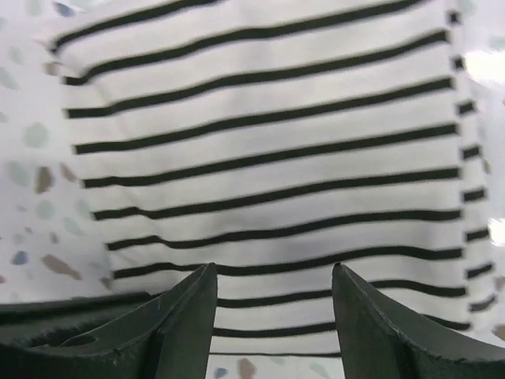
How far do the arm's fingertips sit from the striped cloth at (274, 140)?
0.078 meters
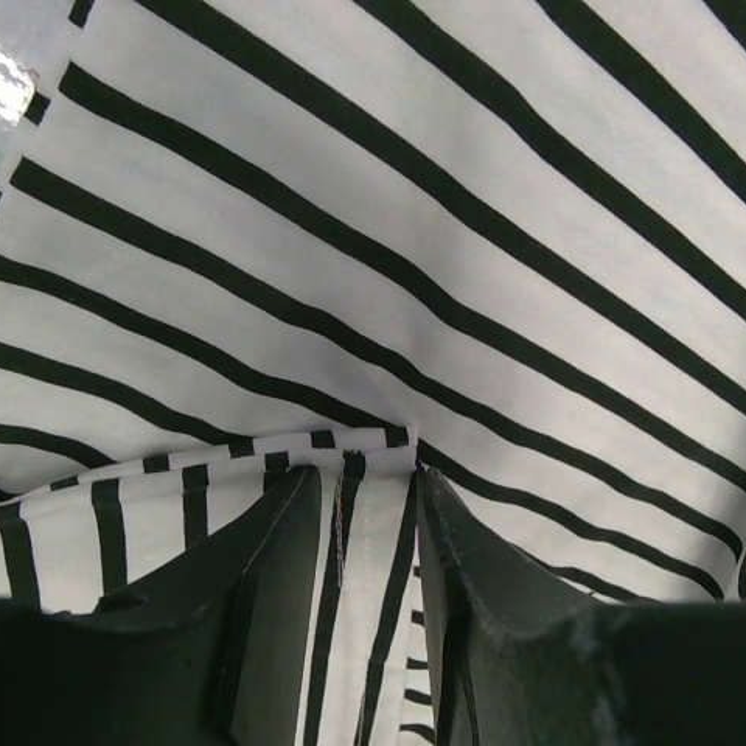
How far do the arm's fingertips sit from the striped cloth at (568, 240)?
0.072 meters
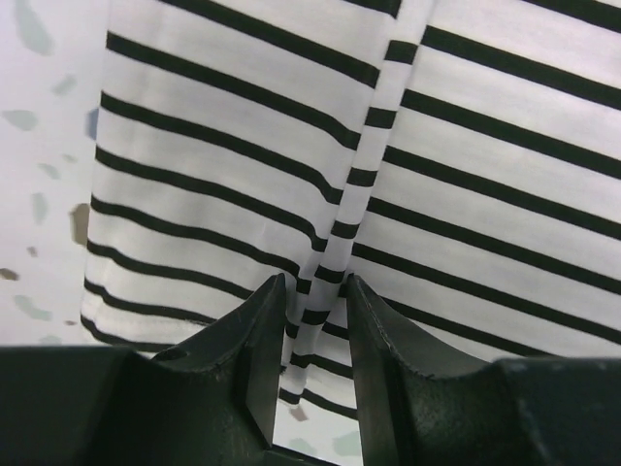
How far do the arm's fingertips sit from the striped cloth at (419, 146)?
0.064 meters
